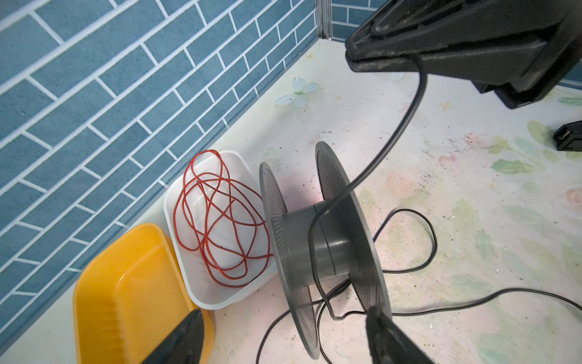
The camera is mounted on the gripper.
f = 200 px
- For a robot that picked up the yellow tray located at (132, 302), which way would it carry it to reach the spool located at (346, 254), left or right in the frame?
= right
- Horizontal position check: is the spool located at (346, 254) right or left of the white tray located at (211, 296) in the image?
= right
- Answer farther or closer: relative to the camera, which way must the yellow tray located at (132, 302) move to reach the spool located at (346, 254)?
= closer
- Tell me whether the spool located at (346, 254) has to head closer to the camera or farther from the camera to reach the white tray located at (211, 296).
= farther
